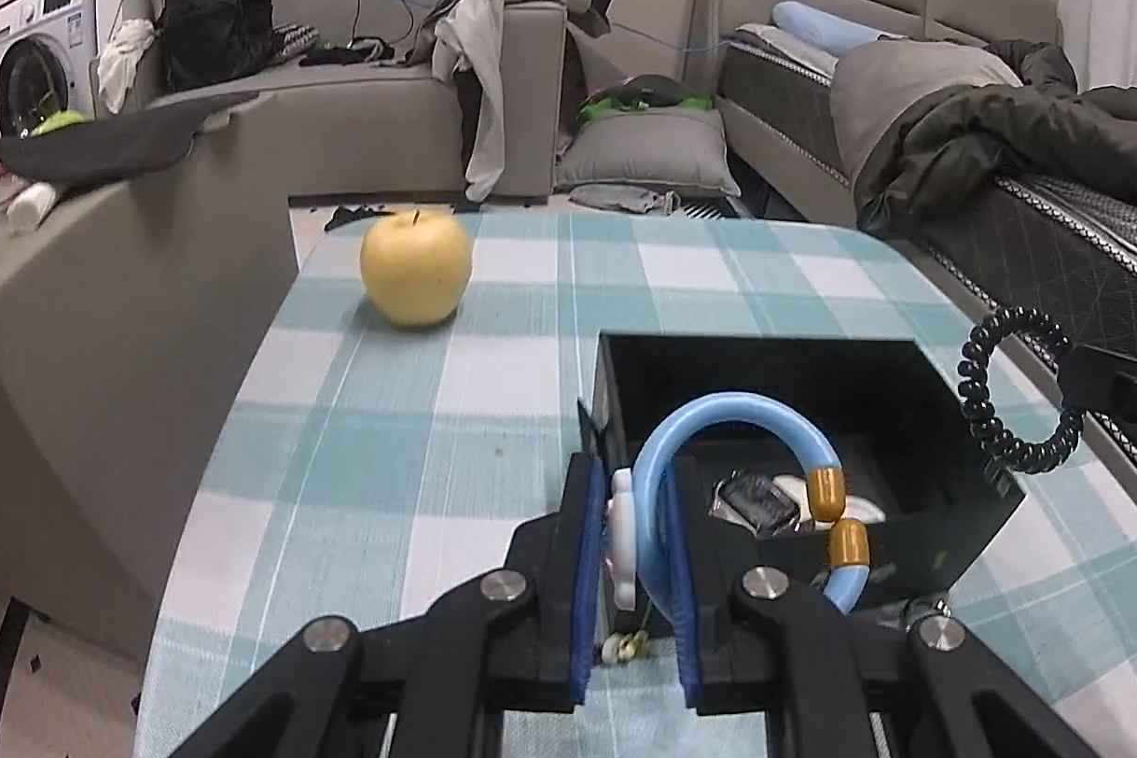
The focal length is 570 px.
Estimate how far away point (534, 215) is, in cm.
53.9
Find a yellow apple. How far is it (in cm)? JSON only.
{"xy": [416, 269], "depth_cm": 33.3}
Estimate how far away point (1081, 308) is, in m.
0.575
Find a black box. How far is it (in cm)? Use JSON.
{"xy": [901, 409], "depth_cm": 29.0}
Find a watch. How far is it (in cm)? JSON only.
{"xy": [756, 499], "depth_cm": 25.8}
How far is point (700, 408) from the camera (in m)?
0.129
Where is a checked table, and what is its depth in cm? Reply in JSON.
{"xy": [407, 446], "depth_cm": 28.3}
